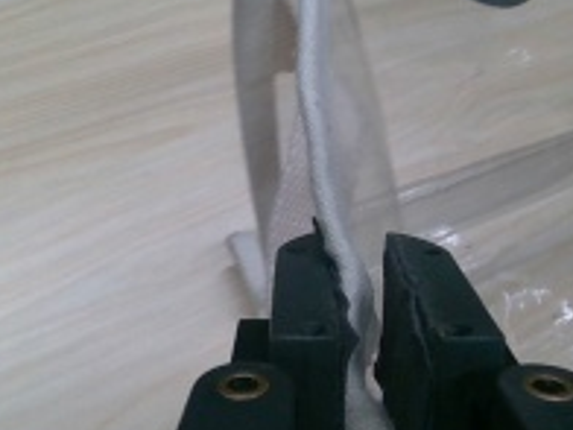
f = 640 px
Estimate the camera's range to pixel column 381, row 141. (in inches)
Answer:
13 inches
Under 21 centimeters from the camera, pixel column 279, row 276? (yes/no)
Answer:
Yes
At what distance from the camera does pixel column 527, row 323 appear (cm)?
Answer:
28 centimeters
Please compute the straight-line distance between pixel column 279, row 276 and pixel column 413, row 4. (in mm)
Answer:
310 millimeters
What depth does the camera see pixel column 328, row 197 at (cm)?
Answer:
10 centimeters
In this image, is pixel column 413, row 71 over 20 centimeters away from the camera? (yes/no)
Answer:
Yes
